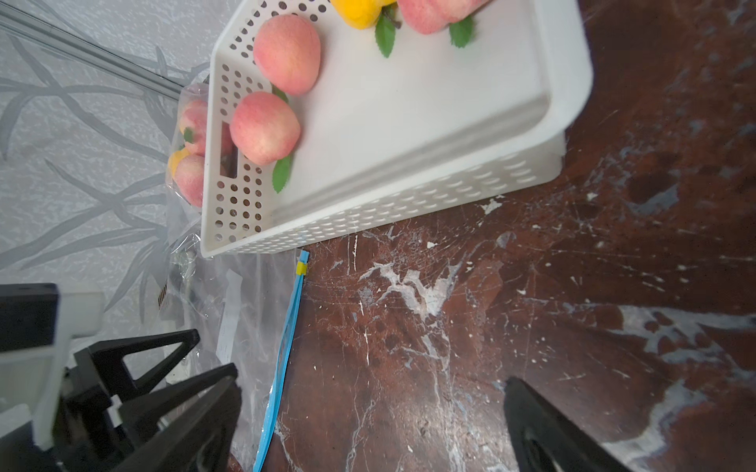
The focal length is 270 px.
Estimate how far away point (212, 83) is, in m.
0.331
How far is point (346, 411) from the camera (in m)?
0.245
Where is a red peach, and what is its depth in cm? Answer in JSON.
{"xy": [190, 169], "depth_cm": 41.3}
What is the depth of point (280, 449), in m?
0.302
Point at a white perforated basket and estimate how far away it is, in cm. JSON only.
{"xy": [434, 128], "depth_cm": 21.1}
